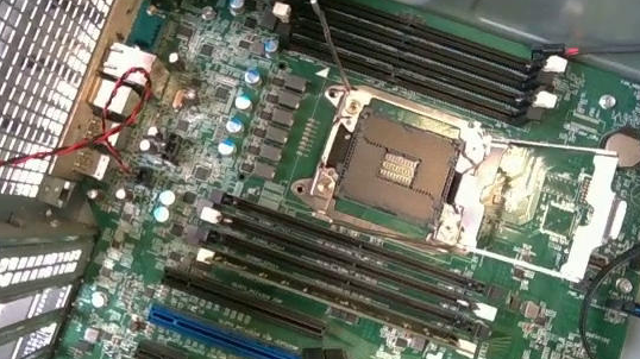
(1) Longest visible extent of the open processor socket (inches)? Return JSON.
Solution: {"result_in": 5.5}
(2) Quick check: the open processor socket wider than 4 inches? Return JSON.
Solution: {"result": false}
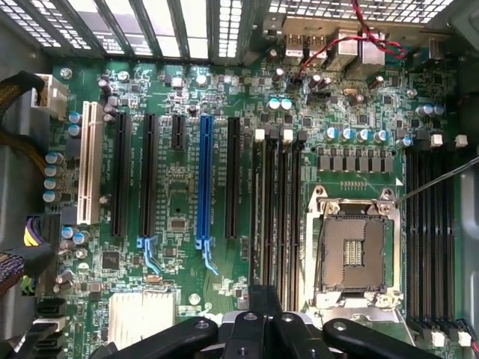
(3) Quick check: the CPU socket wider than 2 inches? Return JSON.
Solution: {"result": true}
